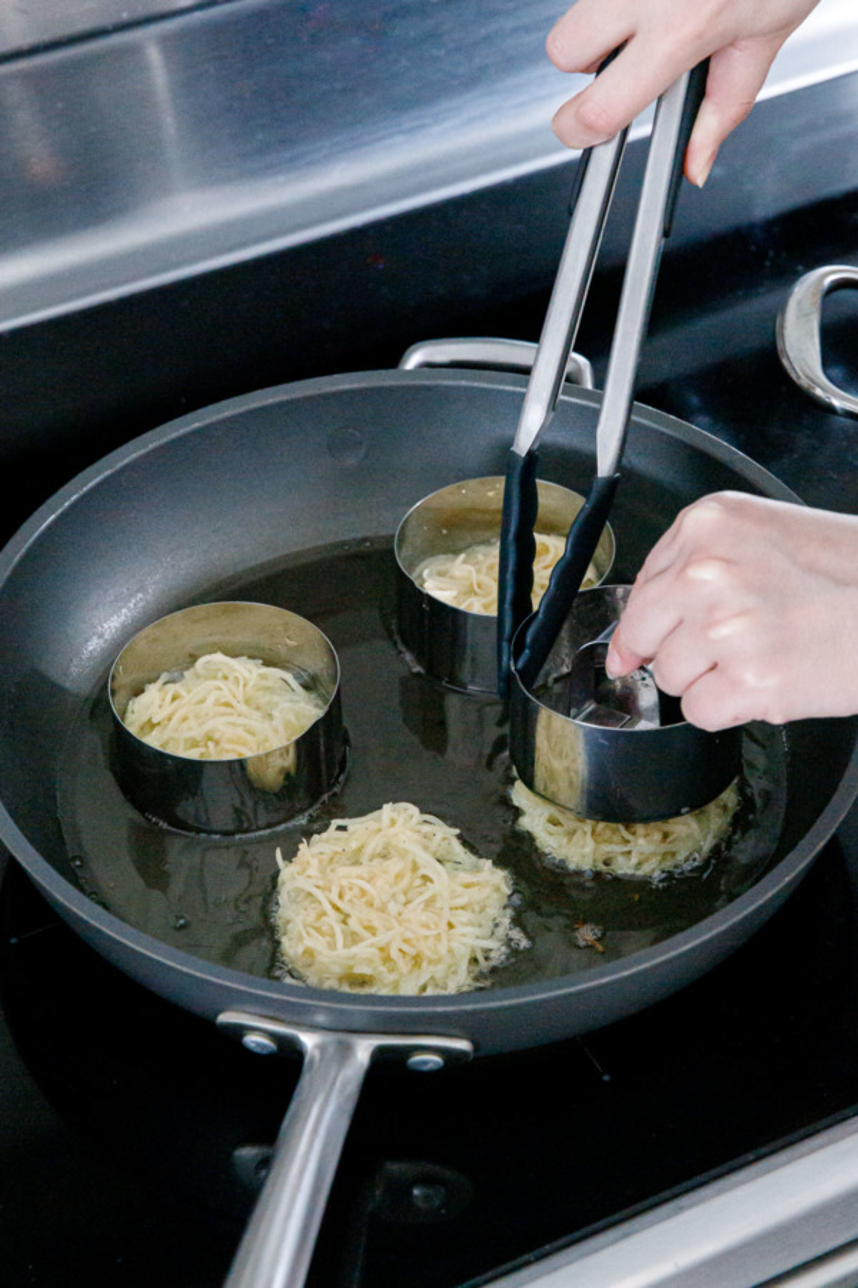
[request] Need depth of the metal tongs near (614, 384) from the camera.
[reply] 73.9 cm
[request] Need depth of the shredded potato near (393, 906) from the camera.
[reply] 73.4 cm
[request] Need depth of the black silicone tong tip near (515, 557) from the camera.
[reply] 77.9 cm
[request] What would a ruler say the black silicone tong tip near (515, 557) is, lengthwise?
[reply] 9.6 cm
